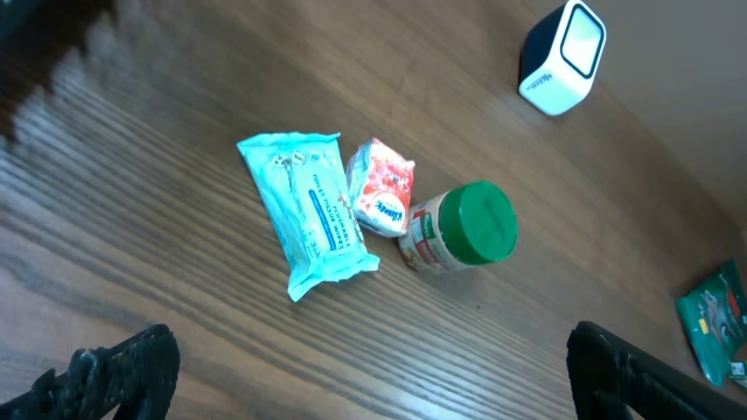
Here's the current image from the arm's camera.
Straight-line range from the fingertips to the teal wipes pack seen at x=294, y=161: 0.210 m.
I need to move sideways to line up with the green-lidded jar, and the move is 0.065 m to the right.
Measured along the approach axis, the fingertips are short of the packet seen at x=379, y=170 by 0.230 m.
The axial distance from the jaws to the green-lidded jar is 0.177 m.
The left/right gap between the gripper fingers and the packet seen at x=379, y=170 measures 0.005 m to the right.
